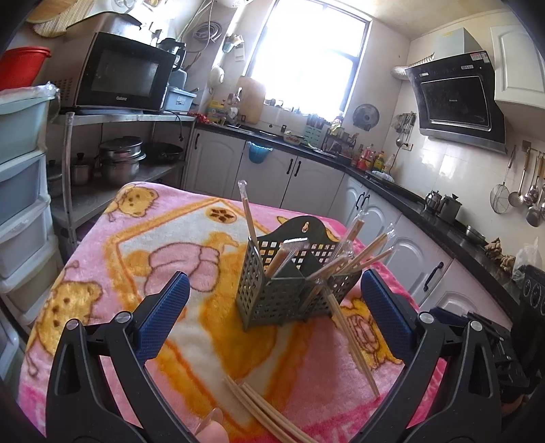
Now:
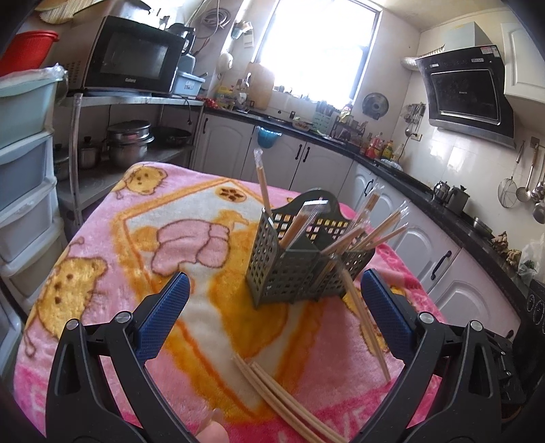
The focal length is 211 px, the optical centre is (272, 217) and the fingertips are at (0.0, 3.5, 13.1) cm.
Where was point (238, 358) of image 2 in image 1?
[229, 379]
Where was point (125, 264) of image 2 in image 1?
[119, 289]
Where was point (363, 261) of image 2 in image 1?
[351, 282]
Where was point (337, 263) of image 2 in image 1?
[322, 288]
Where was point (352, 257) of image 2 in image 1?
[338, 280]
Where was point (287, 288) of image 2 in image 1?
[275, 312]
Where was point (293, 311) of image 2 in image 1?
[282, 333]
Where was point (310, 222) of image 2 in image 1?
[293, 255]
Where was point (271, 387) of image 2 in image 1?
[261, 405]
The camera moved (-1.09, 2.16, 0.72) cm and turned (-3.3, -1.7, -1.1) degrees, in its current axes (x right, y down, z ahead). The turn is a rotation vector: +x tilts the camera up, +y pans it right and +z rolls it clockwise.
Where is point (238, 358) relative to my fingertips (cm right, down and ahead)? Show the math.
Match in image 1: (229, 379)
Lens distortion: too large to triangulate
Estimated depth ≈ 20.2 cm
Right of the camera ≈ -3.9 cm
Down from the camera ≈ 16.3 cm
From the fingertips = (right, down, depth) - fingertips = (-3.9, 16.3, 20.2) - (0.0, 3.5, 13.1) = (-3.9, 12.8, 7.1) cm
Would the fingertips close on that exact spot? no
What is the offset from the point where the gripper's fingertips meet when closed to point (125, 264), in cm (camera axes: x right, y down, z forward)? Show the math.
Match in image 1: (119, 289)
Lens distortion: too large to triangulate
Estimated depth ≈ 25.7 cm
Right of the camera ≈ -22.4 cm
Down from the camera ≈ 7.2 cm
From the fingertips = (right, down, depth) - fingertips = (-22.4, 7.2, 25.7) - (0.0, 3.5, 13.1) = (-22.4, 3.7, 12.6) cm
Would the fingertips close on that exact spot? no
